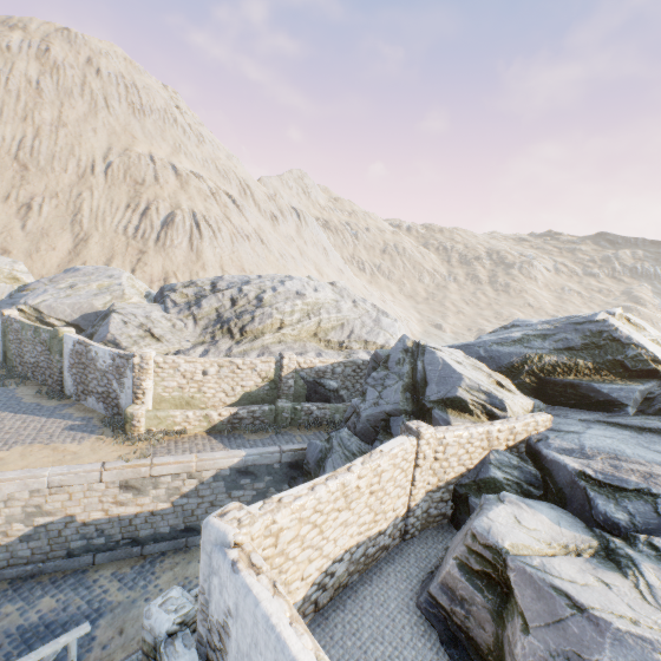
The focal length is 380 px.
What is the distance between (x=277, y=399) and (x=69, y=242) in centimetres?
4187

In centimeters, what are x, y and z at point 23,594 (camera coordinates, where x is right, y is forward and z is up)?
(-917, 1108, -790)

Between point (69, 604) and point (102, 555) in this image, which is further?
point (102, 555)

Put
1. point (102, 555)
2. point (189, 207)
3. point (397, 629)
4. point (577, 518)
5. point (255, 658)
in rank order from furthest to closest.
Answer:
point (189, 207)
point (102, 555)
point (577, 518)
point (397, 629)
point (255, 658)

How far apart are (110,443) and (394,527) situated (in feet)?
35.6

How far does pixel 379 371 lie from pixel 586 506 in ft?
27.4

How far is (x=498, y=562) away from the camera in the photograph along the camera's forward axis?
675cm

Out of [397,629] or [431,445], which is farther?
[431,445]

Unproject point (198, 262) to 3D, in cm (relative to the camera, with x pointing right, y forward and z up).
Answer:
(-1691, 4934, 862)

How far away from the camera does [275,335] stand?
73.6ft

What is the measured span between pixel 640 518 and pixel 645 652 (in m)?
4.77

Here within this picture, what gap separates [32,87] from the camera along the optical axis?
6046 centimetres

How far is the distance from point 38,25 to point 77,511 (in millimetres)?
98266

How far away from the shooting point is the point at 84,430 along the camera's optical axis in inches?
586

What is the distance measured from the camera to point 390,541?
31.7ft

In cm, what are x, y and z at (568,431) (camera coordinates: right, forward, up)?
(800, 1245, -341)

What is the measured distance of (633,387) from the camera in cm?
1359

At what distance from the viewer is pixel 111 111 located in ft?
222

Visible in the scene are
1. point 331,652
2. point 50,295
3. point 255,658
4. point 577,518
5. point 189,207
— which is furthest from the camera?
point 189,207

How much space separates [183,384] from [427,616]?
12.3 meters

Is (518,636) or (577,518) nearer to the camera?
(518,636)

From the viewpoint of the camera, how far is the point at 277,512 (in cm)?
624

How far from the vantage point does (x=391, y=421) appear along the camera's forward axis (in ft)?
44.1
